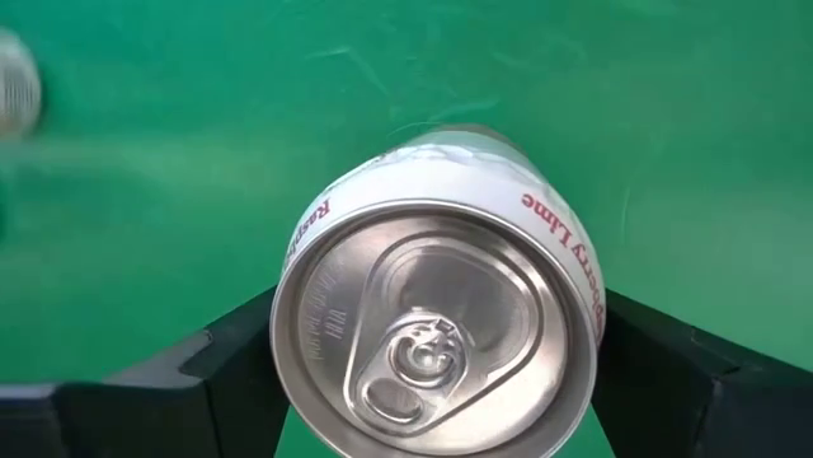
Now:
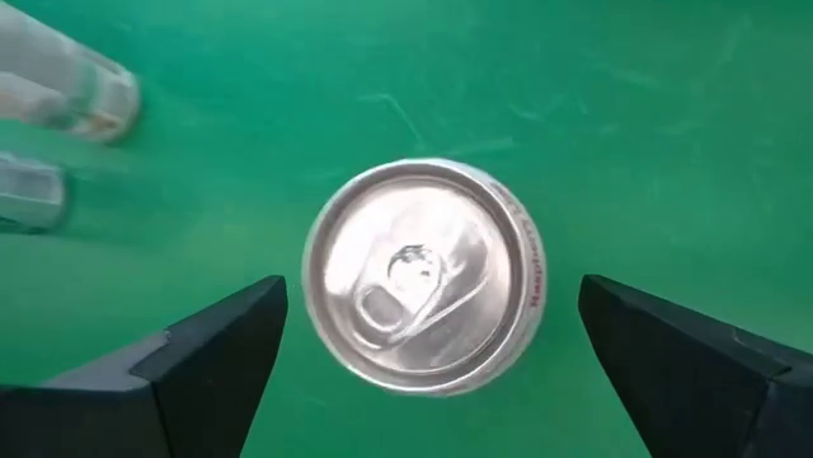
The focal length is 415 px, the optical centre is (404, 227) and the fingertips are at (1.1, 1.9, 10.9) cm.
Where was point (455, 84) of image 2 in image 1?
[428, 30]
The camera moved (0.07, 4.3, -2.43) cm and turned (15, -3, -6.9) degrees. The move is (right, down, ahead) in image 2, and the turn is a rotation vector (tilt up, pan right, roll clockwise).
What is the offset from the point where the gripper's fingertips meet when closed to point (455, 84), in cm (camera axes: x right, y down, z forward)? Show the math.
In image 1: (428, 30)
Lens distortion: small
Corrected for the turn = (428, 30) rotated by (-15, 3, 6.9) degrees = (463, 155)
Shift in y = 155 - 84 = 71 px
Pixels from centre = 155 - 227 = -72 px
Depth = (focal length * move down - pixels from centre * move ahead) / shift = (415 * 4.3 - (-72) * (-2.43)) / 71 = (1784.5 - 174.96) / 71 = 1609.54 / 71 = 22.7 cm
Right of the camera = (x - centre x) * depth / focal length = (455 - 404) * 22.7 / 415 = 2.8 cm
Down from the camera = (y - centre y) * depth / focal length = (84 - 227) * 22.7 / 415 = -7.8 cm
Offset = (right, down, depth) - fingertips = (2.8, -7.8, 22.7) - (1.1, 1.9, 10.9) = (1.7, -9.7, 11.8) cm
Between the fingers? no
